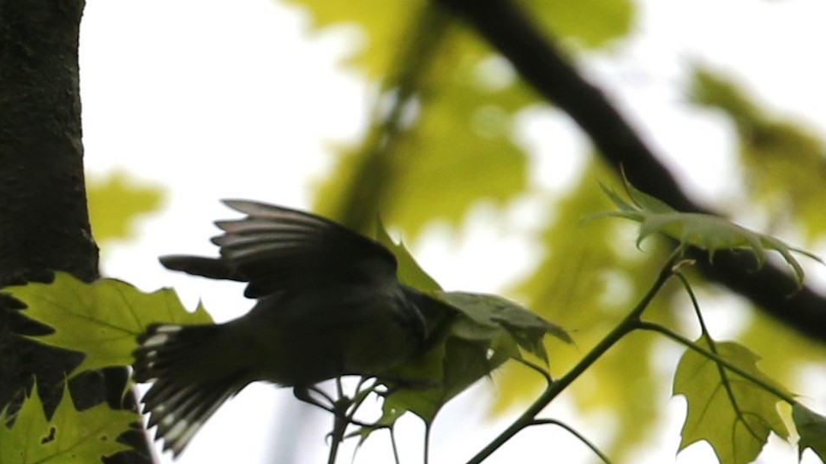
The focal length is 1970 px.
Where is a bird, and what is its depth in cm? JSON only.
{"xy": [285, 319], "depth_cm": 70.9}
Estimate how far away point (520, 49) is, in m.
0.726
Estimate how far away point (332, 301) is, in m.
0.704
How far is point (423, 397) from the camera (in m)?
0.665
